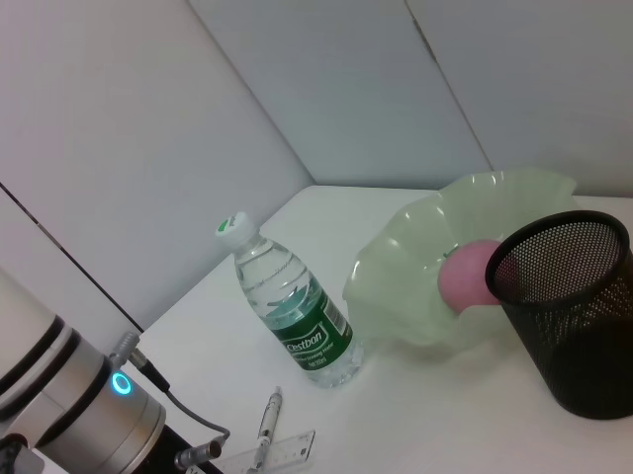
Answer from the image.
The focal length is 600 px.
Pixel [590, 27] and pixel [334, 162] differ in depth, and the closer of them is pixel [590, 27].
In this image, the depth of pixel [575, 350] is roughly 34 cm.
The distance from the camera to pixel [149, 444] is 37 cm.
Pixel [157, 81] has a depth from the camera of 88 cm.
The segment joining pixel [590, 27] and pixel [334, 162] has a length of 49 cm.
The distance from the camera to pixel [138, 155] is 89 cm.
From the lens, pixel [67, 371] is about 35 cm away.
distance from pixel [157, 81] to pixel [149, 444] is roughly 64 cm
